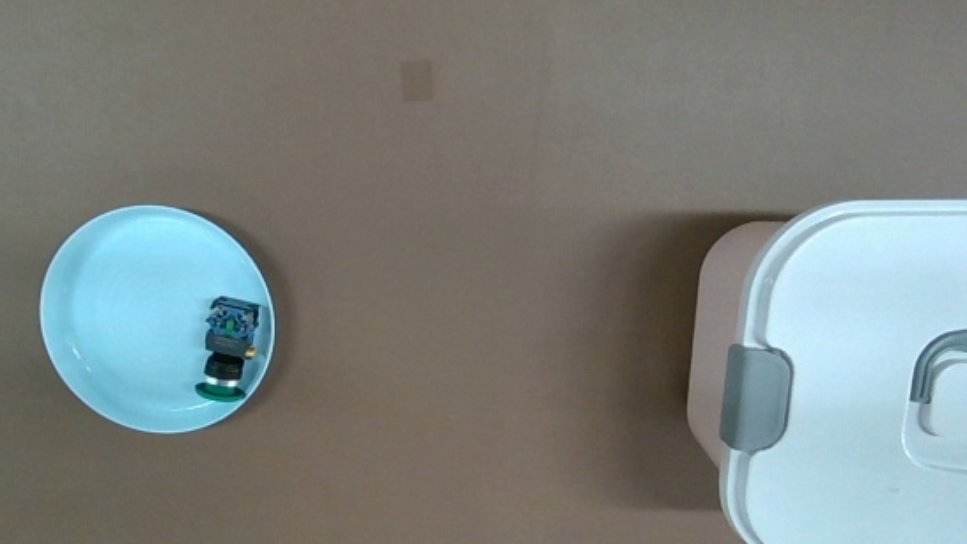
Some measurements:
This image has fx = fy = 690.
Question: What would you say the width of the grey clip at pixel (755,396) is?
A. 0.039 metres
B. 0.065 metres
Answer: A.

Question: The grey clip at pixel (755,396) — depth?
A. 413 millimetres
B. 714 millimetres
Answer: A.

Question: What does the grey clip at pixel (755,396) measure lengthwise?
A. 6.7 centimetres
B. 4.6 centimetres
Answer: A.

